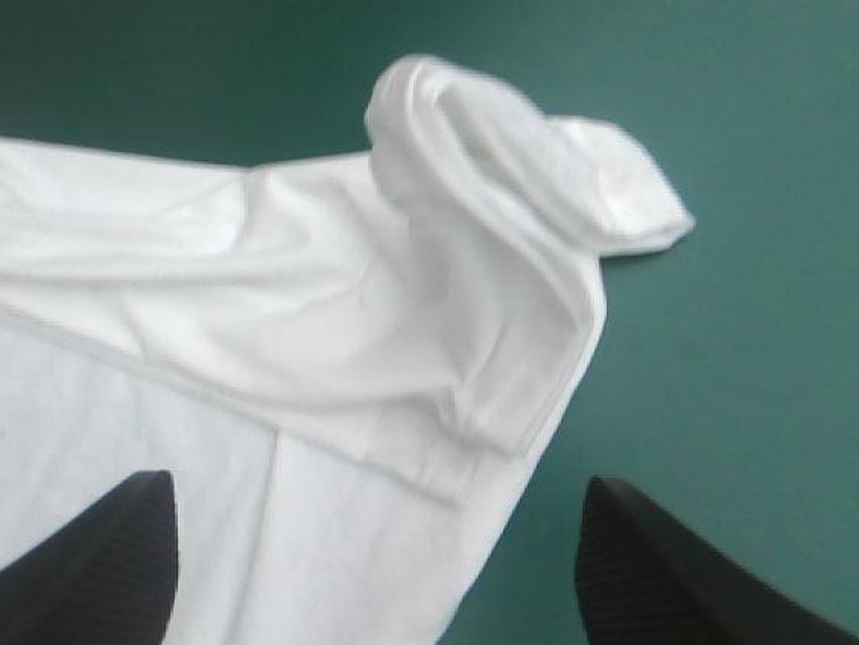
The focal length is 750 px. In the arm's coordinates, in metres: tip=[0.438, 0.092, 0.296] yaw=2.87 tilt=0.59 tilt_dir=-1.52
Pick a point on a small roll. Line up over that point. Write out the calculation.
Small roll: pixel (525, 154)
Where the gripper would land: (467, 497)
Error right in the picture ≈ 0.026 m
Error up in the picture ≈ 0.153 m
Picture right, in the arm's axes = (cos(yaw), sin(yaw)) = (cos(2.87), sin(2.87)) = (-0.963, 0.268)
Picture up, in the arm's axes = (-sin(yaw), cos(yaw)) = (-0.268, -0.963)
Move = error right × picture right + error up × picture up = 0.026 × (-0.963, 0.268) + 0.153 × (-0.268, -0.963) = (-0.066, -0.140) m
Goal = tip + move = (0.438, 0.092) + (-0.066, -0.140) = (0.372, -0.048) m
Distance to move = √((-0.066)² + (-0.140)²) = 0.155 m
Lined up to begin with (within 0.02 m)? 0.155 ≥ 0.02, so no
